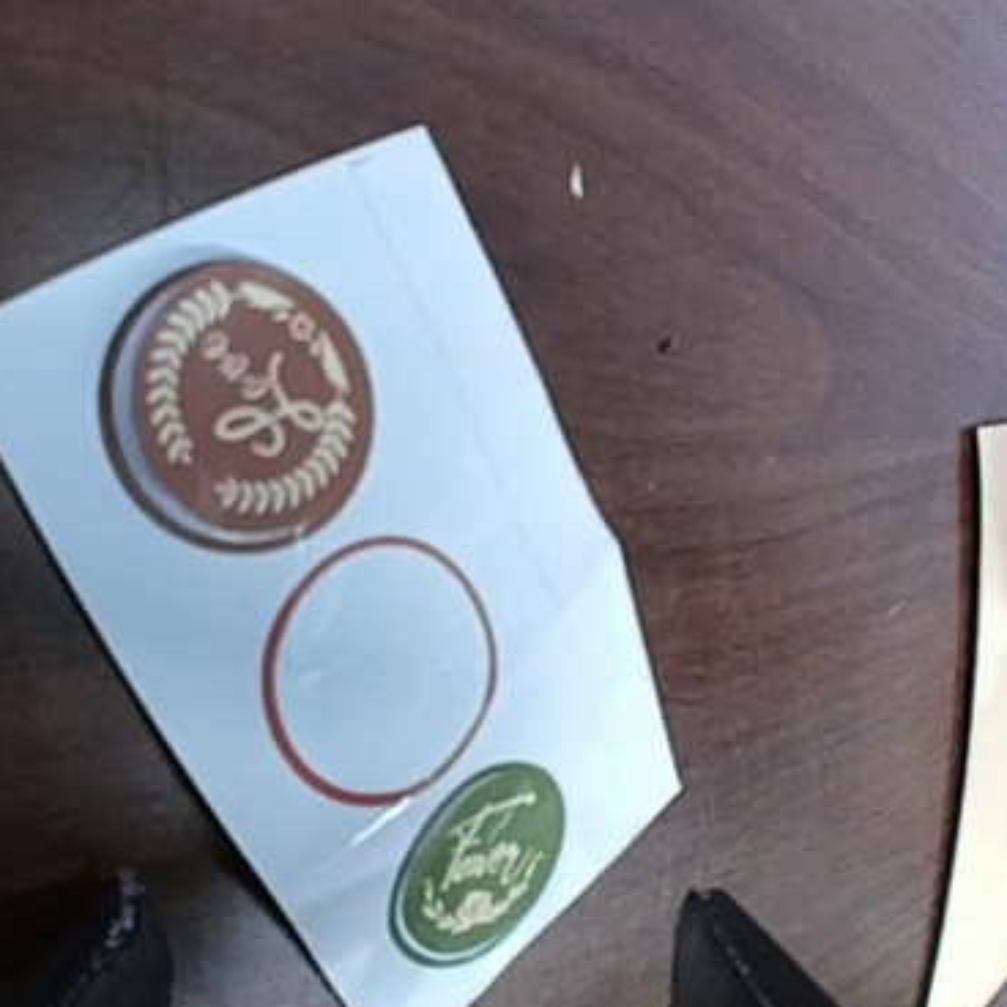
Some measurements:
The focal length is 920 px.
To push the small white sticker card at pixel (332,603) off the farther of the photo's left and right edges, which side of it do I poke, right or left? left
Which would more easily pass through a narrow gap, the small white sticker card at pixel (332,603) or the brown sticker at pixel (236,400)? the brown sticker
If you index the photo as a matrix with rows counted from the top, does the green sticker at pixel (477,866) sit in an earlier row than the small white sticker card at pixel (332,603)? no
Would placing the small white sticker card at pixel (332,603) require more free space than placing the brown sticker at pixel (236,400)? yes
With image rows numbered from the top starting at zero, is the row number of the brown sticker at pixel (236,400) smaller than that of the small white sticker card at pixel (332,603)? yes
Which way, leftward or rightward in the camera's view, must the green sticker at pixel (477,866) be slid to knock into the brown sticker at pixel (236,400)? leftward
